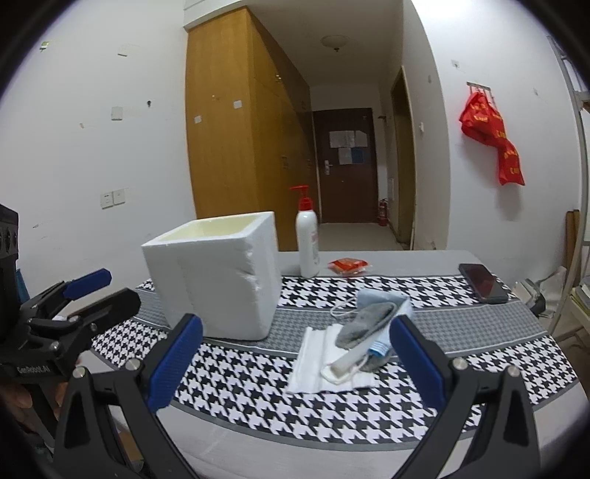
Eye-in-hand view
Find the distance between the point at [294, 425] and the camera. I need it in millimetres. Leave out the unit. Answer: 181
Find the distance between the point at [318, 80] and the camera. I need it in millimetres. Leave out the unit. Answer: 3014
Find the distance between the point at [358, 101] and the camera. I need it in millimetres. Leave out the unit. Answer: 3162
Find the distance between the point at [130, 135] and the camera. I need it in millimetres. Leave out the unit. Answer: 983
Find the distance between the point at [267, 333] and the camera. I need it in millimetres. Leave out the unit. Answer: 322
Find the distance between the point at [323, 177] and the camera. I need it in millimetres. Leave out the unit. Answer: 3801
